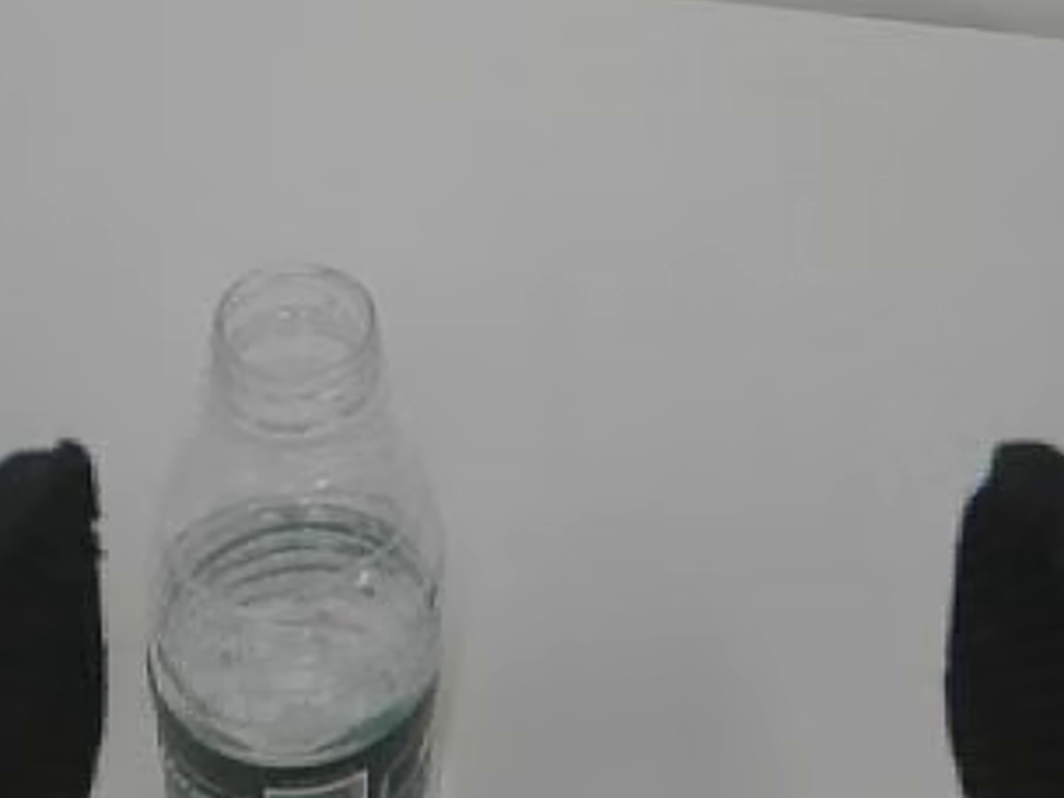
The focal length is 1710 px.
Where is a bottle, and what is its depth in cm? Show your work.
Pixel: (292, 600)
Endpoints: (159, 582), (439, 582)
Size in the image = 439 − 159 = 280 px
Actual size ≈ 5.4 cm
Distance = focal length × actual size ÷ size in the image = 1710 × 5.4 ÷ 280 = 33.0 cm
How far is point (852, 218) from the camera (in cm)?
58.4
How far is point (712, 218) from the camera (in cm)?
57.9
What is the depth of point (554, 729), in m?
0.43
